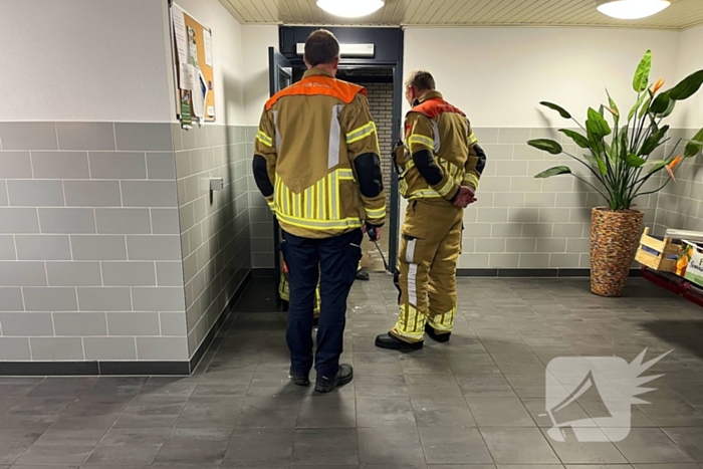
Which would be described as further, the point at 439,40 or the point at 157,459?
the point at 439,40

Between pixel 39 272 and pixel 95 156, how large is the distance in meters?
0.69

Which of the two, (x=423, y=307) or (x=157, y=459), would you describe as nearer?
(x=157, y=459)

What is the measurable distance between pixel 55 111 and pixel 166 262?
2.84 ft

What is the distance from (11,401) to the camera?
2379 mm

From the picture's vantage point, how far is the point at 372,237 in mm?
2453

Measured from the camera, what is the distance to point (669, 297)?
3967 millimetres

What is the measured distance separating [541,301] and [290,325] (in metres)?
2.26

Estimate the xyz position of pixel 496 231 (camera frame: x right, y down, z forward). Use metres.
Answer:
(1.31, -0.03, 4.45)

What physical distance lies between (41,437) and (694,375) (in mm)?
3270

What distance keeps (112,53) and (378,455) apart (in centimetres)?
213

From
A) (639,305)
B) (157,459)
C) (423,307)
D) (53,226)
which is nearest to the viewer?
(157,459)

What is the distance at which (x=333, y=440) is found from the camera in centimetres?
210

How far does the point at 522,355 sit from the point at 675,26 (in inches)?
124

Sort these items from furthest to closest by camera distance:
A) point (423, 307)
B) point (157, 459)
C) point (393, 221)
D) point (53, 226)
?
1. point (393, 221)
2. point (423, 307)
3. point (53, 226)
4. point (157, 459)

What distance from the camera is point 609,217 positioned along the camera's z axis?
3854 millimetres

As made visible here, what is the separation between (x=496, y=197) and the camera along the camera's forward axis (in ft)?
14.4

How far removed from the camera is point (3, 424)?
2.20m

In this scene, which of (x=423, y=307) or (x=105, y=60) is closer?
(x=105, y=60)

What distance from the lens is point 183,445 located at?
81.2 inches

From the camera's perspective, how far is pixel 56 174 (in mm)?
2363

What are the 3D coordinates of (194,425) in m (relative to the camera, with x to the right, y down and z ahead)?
(-0.70, 0.85, 2.20)

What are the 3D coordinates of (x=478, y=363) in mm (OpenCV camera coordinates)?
(732, 741, 2836)
